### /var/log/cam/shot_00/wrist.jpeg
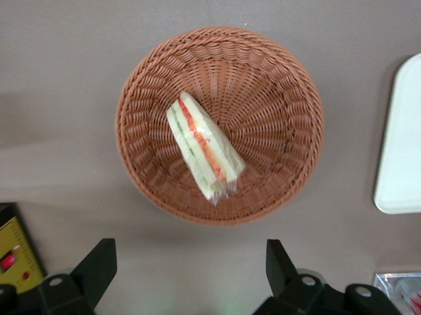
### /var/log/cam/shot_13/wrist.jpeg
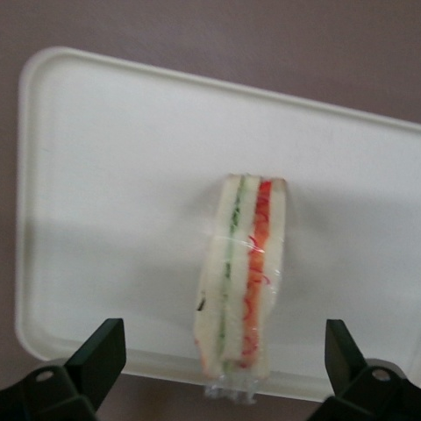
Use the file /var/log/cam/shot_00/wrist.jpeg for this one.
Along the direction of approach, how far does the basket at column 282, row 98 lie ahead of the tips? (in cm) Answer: 23.4 cm
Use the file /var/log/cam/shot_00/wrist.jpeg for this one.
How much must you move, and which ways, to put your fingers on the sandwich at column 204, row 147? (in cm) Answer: 0.3 cm to the right; 4.1 cm up; 16.9 cm forward
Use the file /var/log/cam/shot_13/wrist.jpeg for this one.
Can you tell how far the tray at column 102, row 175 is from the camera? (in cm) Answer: 27.3 cm
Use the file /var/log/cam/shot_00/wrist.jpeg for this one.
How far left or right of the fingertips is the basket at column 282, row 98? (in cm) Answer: 11.8 cm to the right
